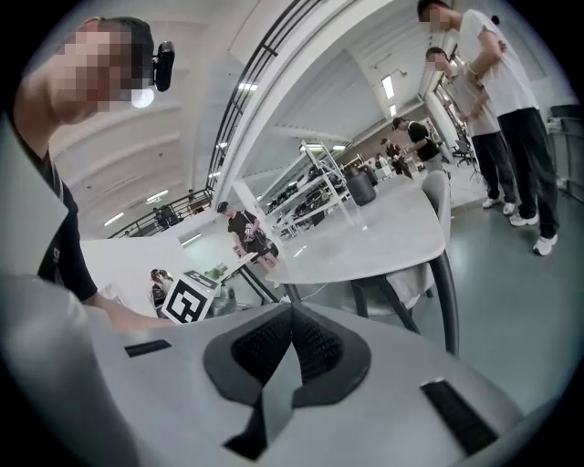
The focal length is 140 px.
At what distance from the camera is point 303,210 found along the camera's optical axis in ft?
8.739

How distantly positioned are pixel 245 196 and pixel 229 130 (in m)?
1.662

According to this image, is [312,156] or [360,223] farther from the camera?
[312,156]

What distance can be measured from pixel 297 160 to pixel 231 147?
1.566m

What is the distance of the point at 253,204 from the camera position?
3327mm

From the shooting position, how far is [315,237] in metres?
0.749

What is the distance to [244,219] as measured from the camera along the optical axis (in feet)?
7.308

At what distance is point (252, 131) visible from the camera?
2028 millimetres

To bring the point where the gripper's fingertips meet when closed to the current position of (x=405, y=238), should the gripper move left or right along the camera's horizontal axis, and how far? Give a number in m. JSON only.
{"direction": "right", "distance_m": 0.261}

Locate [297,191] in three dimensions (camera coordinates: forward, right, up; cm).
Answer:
(251.7, 9.0, 83.7)

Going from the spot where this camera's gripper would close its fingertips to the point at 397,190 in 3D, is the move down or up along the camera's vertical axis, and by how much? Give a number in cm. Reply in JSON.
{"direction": "up", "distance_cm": 29.0}

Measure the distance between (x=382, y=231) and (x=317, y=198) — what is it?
209.6cm

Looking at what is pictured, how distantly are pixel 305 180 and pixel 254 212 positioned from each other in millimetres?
1647

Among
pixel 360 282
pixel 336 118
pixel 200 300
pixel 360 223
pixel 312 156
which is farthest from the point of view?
pixel 336 118

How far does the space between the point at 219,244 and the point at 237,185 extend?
3.379m

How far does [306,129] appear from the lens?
9.942 ft

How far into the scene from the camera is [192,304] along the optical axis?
144mm

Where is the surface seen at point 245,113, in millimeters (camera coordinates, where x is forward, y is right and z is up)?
(1780, -780, 2023)

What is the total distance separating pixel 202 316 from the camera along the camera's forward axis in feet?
0.459

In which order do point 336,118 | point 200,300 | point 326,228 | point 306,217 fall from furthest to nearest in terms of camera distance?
point 336,118
point 306,217
point 326,228
point 200,300

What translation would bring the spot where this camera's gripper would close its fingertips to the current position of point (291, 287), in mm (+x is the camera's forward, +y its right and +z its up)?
(469, 0, -172)

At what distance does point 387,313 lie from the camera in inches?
16.15

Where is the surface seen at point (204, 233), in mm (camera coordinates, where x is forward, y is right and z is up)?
(5283, -3736, 114)

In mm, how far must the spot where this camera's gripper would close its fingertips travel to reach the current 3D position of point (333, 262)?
301

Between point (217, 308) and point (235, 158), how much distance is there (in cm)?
326.7

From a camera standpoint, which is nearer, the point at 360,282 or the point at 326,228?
the point at 360,282
